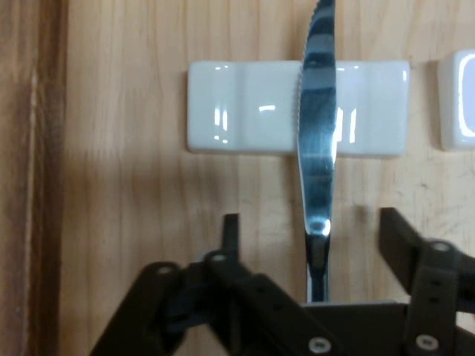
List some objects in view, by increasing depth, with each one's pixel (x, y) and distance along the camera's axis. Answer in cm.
white ceramic dish: [456, 71], 20.2 cm
silver table knife: [317, 110], 20.5 cm
white ceramic dish: [234, 107], 21.3 cm

